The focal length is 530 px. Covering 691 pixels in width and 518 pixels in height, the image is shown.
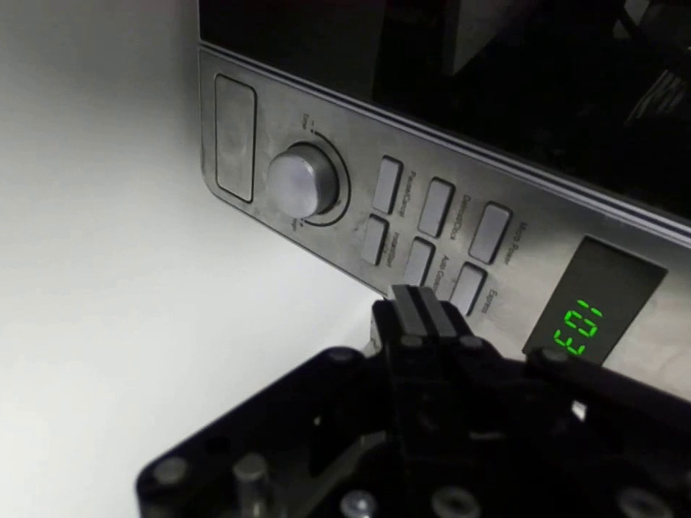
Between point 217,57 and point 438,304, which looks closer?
point 438,304

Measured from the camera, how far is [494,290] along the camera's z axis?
0.638ft

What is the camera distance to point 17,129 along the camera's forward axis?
8.12 inches

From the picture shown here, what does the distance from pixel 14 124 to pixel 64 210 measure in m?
0.047

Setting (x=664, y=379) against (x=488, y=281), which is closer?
(x=664, y=379)

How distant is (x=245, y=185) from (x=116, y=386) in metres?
0.163

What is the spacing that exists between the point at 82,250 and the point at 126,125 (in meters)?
0.066

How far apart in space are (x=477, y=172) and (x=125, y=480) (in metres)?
0.350

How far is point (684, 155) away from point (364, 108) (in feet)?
0.341

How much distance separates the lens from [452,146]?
184mm

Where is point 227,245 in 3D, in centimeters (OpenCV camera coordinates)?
(-8.0, -0.9, 35.4)

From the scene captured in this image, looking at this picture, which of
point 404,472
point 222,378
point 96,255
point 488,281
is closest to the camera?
point 404,472

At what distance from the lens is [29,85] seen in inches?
7.96

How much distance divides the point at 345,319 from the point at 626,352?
0.444 metres

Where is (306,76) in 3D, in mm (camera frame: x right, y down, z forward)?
(-16, -73, 211)

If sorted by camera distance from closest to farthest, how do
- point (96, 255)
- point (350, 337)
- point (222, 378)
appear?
1. point (96, 255)
2. point (222, 378)
3. point (350, 337)

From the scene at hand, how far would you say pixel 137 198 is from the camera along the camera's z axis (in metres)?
0.271

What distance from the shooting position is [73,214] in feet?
0.803

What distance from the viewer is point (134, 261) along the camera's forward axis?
29.1 cm

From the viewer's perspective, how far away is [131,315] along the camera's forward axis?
308mm

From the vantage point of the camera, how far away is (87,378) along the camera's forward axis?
0.991 ft

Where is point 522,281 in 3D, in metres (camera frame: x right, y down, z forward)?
(0.062, 0.008, 0.187)
